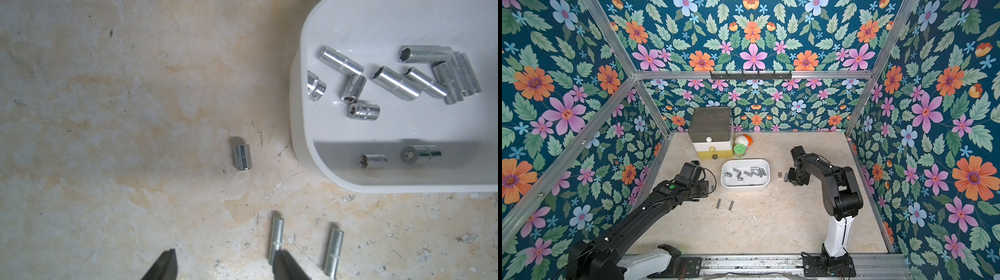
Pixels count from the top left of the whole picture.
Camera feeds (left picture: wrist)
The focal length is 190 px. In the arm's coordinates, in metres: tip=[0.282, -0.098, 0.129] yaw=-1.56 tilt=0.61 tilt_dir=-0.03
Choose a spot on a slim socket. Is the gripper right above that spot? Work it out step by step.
Slim socket: at (276, 234)
Going straight down, the gripper lands at: (226, 216)
Offset right in the image ≈ 0.052 m
Offset up in the image ≈ -0.017 m
Image right, in the arm's axes = (cos(yaw), sin(yaw)) = (cos(-1.56), sin(-1.56)) = (0.011, -1.000)
Image up, in the arm's axes = (-sin(yaw), cos(yaw)) = (1.000, 0.011)
Move = offset right × image right + offset up × image up = 0.052 × (0.011, -1.000) + (-0.017) × (1.000, 0.011) = (-0.016, -0.052) m
Target = tip + move = (0.282, -0.098) + (-0.016, -0.052) = (0.266, -0.150) m
Distance to move = √((-0.016)² + (-0.052)²) = 0.054 m
Lined up (within 0.02 m)? 0.054 ≥ 0.02, so no
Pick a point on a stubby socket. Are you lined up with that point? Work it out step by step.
Stubby socket: at (242, 157)
Going straight down, the gripper lands at: (226, 216)
Offset right in the image ≈ 0.016 m
Offset up in the image ≈ 0.059 m
Image right, in the arm's axes = (cos(yaw), sin(yaw)) = (cos(-1.56), sin(-1.56)) = (0.011, -1.000)
Image up, in the arm's axes = (-sin(yaw), cos(yaw)) = (1.000, 0.011)
Move = offset right × image right + offset up × image up = 0.016 × (0.011, -1.000) + 0.059 × (1.000, 0.011) = (0.059, -0.015) m
Target = tip + move = (0.282, -0.098) + (0.059, -0.015) = (0.341, -0.113) m
Distance to move = √(0.059² + (-0.015)²) = 0.061 m
Lined up (within 0.02 m)? 0.061 ≥ 0.02, so no
